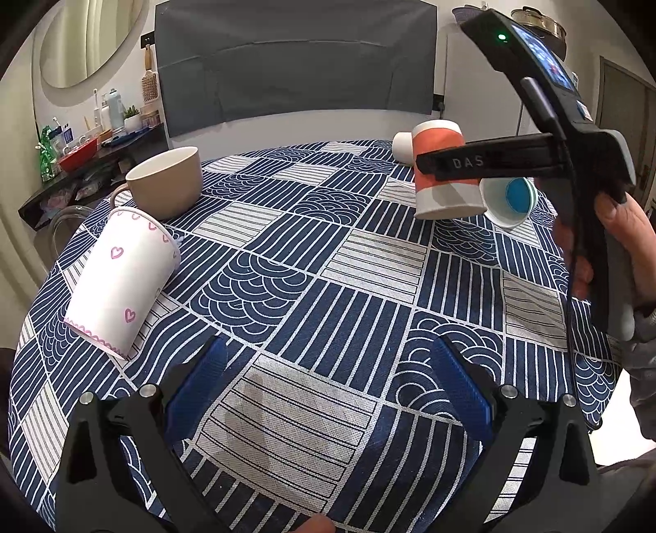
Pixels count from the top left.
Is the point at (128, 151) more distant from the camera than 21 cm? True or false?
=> true
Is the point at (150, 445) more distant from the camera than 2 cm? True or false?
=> true
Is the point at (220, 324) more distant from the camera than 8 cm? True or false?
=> true
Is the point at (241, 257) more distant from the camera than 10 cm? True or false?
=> true
